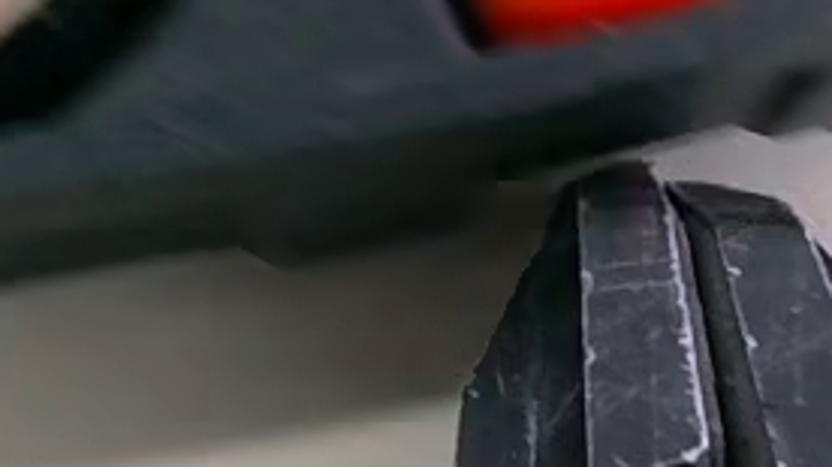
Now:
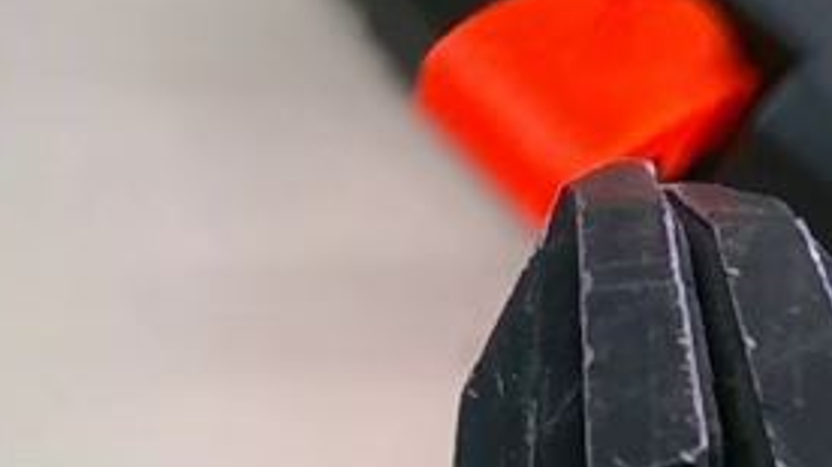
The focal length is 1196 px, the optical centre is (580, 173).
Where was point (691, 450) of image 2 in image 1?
on the gripper
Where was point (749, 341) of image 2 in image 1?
on the gripper
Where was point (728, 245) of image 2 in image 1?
on the gripper
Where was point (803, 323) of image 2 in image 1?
on the gripper
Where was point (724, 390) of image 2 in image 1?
on the gripper
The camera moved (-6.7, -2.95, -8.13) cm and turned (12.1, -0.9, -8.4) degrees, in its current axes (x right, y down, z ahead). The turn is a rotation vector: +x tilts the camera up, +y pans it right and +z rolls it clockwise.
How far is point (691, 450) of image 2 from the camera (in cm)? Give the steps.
Same point in image 1: it moves with the camera, so can't triangulate
Estimated depth ≈ 6.5 cm
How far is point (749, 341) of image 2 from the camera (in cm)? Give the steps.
Same point in image 1: it moves with the camera, so can't triangulate
Estimated depth ≈ 7.2 cm
